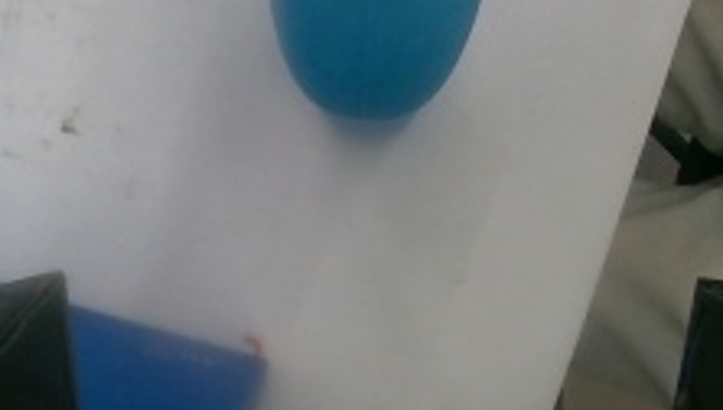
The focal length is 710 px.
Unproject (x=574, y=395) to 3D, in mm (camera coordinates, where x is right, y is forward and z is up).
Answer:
(281, 946, -254)

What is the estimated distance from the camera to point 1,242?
33.0cm

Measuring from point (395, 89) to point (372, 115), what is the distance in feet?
0.04

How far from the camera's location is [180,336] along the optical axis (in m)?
0.33

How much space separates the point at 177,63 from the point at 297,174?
0.248 ft

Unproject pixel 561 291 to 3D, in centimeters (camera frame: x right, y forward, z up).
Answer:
(9.1, 32.9, -4.0)

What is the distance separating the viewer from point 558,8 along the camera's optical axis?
32.1 cm

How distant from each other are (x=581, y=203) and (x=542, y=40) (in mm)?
74

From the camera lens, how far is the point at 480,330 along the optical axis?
331mm

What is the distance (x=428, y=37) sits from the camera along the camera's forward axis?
0.544 ft

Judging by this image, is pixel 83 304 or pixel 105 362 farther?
pixel 83 304

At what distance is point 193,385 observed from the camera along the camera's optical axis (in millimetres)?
279

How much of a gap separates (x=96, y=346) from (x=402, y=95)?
18.4 centimetres

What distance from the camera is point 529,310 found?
1.083 ft

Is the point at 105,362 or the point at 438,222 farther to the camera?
the point at 438,222

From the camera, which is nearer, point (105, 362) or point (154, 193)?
point (105, 362)

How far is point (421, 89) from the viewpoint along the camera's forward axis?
17.9 centimetres

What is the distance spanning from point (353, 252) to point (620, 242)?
204mm

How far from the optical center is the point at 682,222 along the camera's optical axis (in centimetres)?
45.8

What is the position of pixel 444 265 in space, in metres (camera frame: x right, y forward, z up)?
(0.038, 0.329, -0.028)

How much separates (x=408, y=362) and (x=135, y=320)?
0.437 feet
